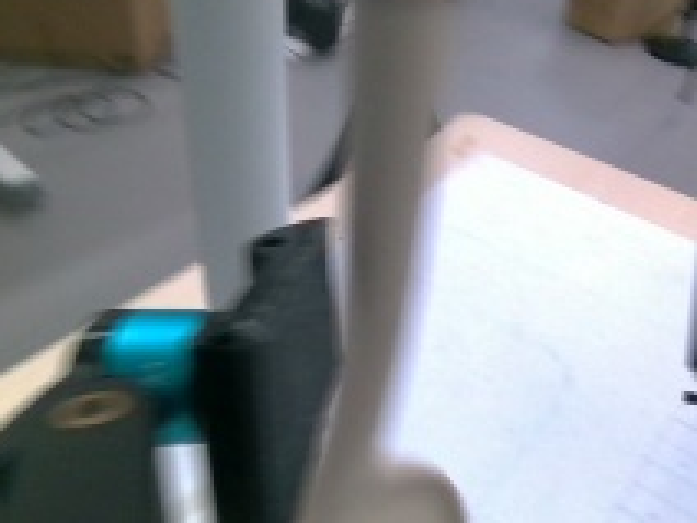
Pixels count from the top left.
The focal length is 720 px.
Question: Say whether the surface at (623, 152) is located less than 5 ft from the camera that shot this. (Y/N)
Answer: N.

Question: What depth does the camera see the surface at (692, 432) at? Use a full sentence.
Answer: The camera is separated from the surface at (692, 432) by 1.3 ft.

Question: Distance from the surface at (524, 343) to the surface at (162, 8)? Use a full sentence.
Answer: The surface at (162, 8) and the surface at (524, 343) are 7.5 ft apart.

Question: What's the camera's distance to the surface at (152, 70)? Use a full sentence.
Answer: Measured from the camera, the surface at (152, 70) is 7.9 ft away.

